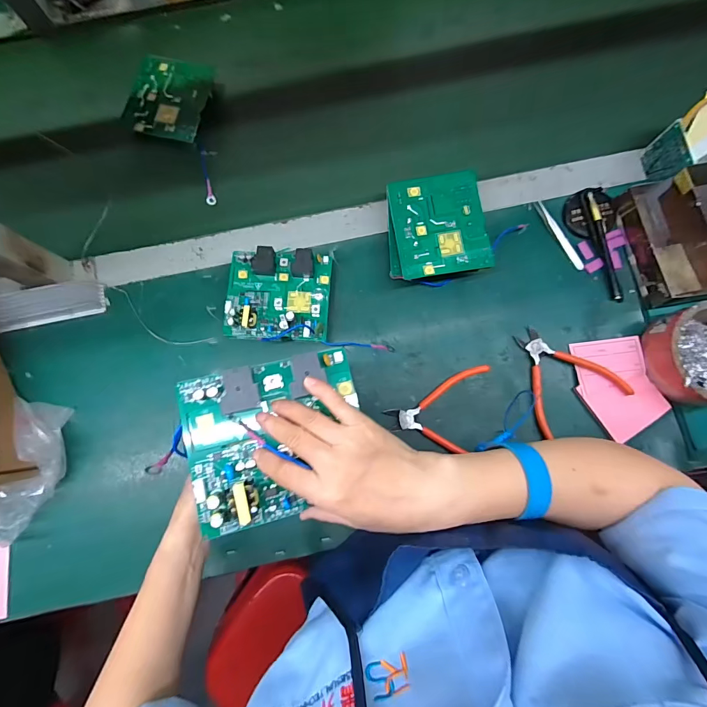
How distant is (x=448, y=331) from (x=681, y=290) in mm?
281

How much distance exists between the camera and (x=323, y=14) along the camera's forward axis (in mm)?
580

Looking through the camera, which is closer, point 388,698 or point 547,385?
point 388,698

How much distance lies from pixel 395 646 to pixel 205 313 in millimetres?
433

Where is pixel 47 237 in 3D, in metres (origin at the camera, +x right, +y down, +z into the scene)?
(-0.403, -0.153, 0.492)

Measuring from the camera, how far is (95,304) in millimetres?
498

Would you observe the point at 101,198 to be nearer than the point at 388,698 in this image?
No

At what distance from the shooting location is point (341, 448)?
0.820ft

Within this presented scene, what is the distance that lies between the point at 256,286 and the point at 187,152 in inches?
9.36

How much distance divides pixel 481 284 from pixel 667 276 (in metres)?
0.22

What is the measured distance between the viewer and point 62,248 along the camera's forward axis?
19.87 inches

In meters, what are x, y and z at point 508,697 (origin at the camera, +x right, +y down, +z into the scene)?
(0.065, 0.143, 0.156)

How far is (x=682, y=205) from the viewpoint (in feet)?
1.52

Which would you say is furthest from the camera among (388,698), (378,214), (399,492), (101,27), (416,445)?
(101,27)

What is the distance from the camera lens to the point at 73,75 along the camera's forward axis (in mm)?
594

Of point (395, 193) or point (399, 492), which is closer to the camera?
point (399, 492)

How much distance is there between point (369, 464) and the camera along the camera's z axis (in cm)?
24.8

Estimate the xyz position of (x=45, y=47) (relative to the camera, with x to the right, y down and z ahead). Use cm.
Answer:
(-49.1, -48.8, 59.6)

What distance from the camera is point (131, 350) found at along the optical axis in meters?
0.49

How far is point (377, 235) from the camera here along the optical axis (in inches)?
20.42

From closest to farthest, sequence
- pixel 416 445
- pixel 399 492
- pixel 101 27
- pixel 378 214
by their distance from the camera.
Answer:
pixel 399 492, pixel 416 445, pixel 378 214, pixel 101 27

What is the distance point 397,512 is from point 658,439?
16.74 inches

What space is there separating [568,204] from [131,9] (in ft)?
2.45
